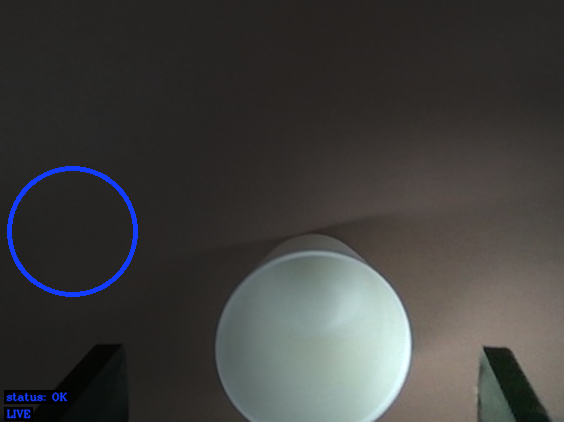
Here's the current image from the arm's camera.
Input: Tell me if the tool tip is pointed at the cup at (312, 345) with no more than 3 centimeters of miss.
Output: No.
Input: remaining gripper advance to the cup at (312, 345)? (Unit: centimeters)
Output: The cup at (312, 345) is 14.0 centimeters ahead.
